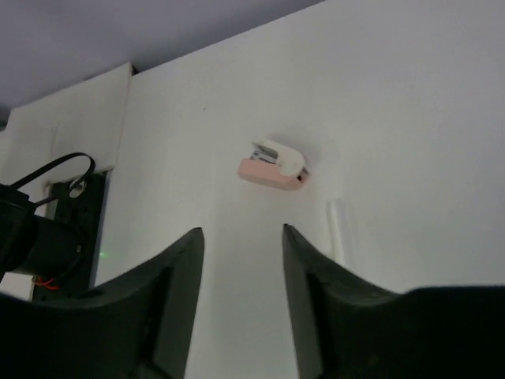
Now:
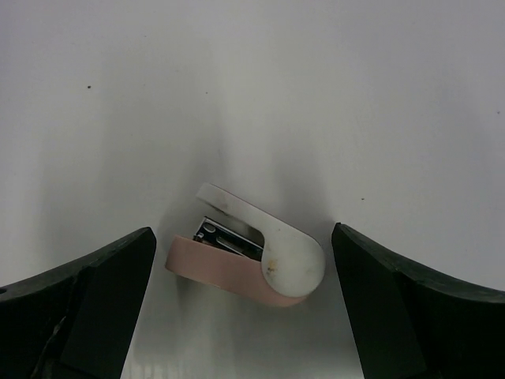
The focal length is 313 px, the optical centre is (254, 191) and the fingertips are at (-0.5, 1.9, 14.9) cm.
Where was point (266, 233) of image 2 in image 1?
[278, 151]
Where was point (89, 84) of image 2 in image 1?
[204, 107]
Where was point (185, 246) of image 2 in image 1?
[246, 161]
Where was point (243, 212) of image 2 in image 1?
[270, 145]
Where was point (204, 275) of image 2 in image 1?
[253, 172]
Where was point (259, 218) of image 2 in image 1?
[276, 145]
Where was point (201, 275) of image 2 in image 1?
[252, 172]
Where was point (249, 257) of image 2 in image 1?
[272, 163]
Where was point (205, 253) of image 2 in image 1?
[254, 163]
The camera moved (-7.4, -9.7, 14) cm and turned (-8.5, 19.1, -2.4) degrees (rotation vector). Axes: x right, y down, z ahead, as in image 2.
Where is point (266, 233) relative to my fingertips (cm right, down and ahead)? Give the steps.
Same point in image 1: (278, 151)
Lens distortion: small
Without the rotation = (278, 151) rotated by (8.5, -19.1, 2.4) degrees = (174, 99)
Disparity in y = 99 − 233 = -134 px
Pixels from centre = 99 − 191 = -92 px
Depth = (focal length × move down − pixels from centre × move ahead) ÷ disparity = (313 × (-9.7) − (-92) × 14) ÷ (-134) = (-3036.1 − (-1288)) ÷ (-134) = -1748.1 ÷ (-134) = 13.0 cm
Right of the camera = (x − centre x) × depth ÷ focal length = (266 − 254) × 13.0 ÷ 313 = 0.5 cm
Down from the camera = (y − centre y) × depth ÷ focal length = (233 − 191) × 13.0 ÷ 313 = 1.7 cm
Offset = (right, down, depth) − fingertips = (0.5, 1.7, 13.0) − (-0.5, 1.9, 14.9) = (1.0, -0.2, -1.9) cm
Between the fingers? maybe
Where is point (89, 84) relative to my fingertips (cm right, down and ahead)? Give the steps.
Same point in image 1: (204, 107)
Lens distortion: small
Without the rotation = (204, 107) rotated by (8.5, -19.1, 2.4) degrees = (85, 35)
Disparity in y = 35 − 84 = -49 px
Pixels from centre = 35 − 191 = -156 px
Depth = (focal length × move down − pixels from centre × move ahead) ÷ disparity = (313 × (-9.7) − (-156) × 14) ÷ (-49) = (-3036.1 − (-2184)) ÷ (-49) = -852.1 ÷ (-49) = 17.4 cm
Right of the camera = (x − centre x) × depth ÷ focal length = (89 − 254) × 17.4 ÷ 313 = -9.2 cm
Down from the camera = (y − centre y) × depth ÷ focal length = (84 − 191) × 17.4 ÷ 313 = -5.9 cm
Offset = (right, down, depth) − fingertips = (-9.2, -5.9, 17.4) − (-0.5, 1.9, 14.9) = (-8.7, -7.8, 2.5) cm
Between the fingers? no
